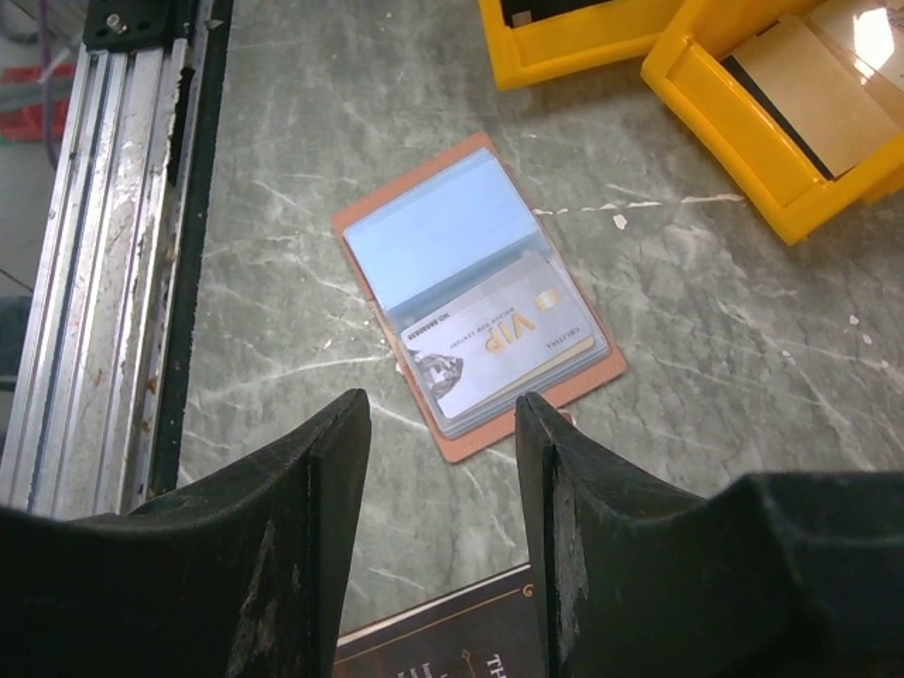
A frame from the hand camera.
Is the gripper horizontally offset to the right of the card holder near [485, 317]? Yes or no?

no

Quick check: is the pale VIP card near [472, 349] more than 110mm away from the fingertips on the gripper, as the crow flies? Yes or no?

yes

